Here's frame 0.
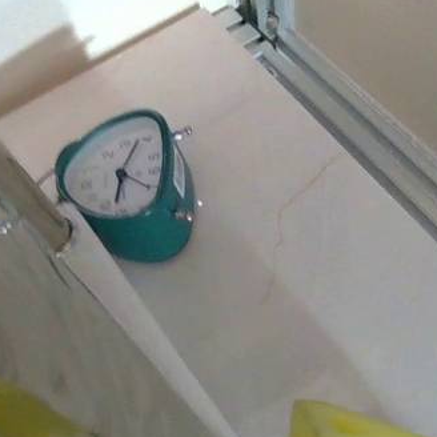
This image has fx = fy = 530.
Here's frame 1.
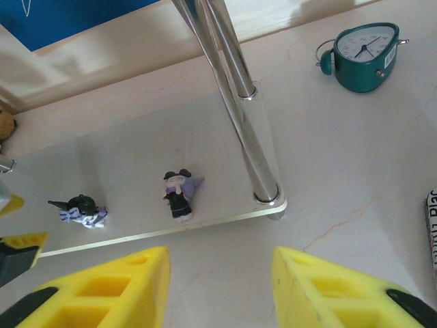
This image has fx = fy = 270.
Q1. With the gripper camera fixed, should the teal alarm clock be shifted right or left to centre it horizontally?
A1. left

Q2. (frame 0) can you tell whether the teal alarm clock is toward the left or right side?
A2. left

